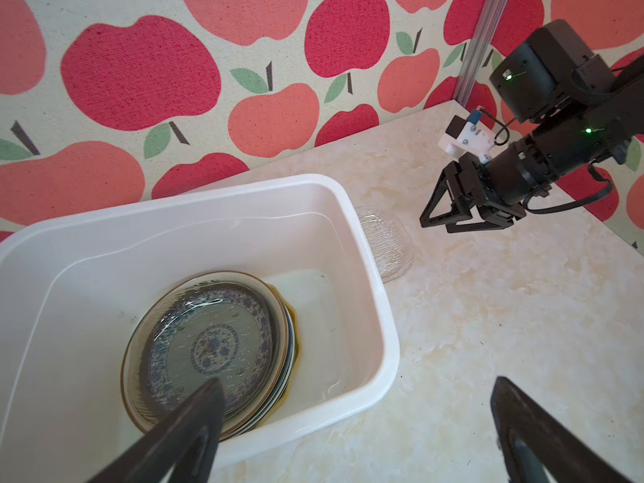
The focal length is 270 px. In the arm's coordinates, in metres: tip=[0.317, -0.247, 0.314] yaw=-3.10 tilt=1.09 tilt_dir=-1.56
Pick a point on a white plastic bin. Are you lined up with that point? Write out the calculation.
White plastic bin: pixel (69, 283)
Spot straight below the gripper: (347, 419)
Gap right in the picture ≈ -0.297 m
Gap up in the picture ≈ 0.120 m
Picture right, in the arm's axes = (cos(yaw), sin(yaw)) = (cos(-3.10), sin(-3.10)) = (-0.999, -0.042)
Picture up, in the arm's axes = (-sin(yaw), cos(yaw)) = (0.042, -0.999)
Move = gap right * picture right + gap up * picture up = -0.297 * (-0.999, -0.042) + 0.120 * (0.042, -0.999) = (0.302, -0.107) m
New position = tip + move = (0.317, -0.247) + (0.302, -0.107) = (0.619, -0.354) m
Length of the move = sqrt(0.302^2 + (-0.107)^2) = 0.320 m
Lined up (within 0.02 m)? 0.320 >= 0.02, so no
